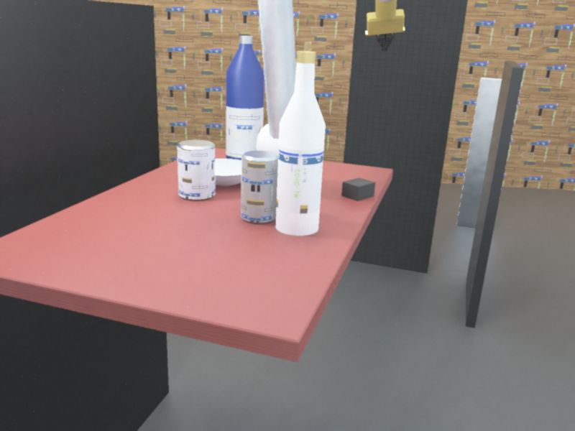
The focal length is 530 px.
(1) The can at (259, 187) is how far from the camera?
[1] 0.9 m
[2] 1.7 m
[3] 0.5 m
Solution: [1]
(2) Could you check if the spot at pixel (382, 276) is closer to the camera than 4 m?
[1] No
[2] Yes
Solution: [2]
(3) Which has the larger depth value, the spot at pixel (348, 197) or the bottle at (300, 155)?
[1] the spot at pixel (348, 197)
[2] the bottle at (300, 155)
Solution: [1]
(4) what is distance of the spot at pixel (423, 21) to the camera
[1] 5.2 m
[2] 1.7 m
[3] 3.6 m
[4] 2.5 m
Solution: [4]
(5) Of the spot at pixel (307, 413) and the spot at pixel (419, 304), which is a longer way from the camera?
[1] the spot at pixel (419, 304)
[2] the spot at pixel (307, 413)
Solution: [1]
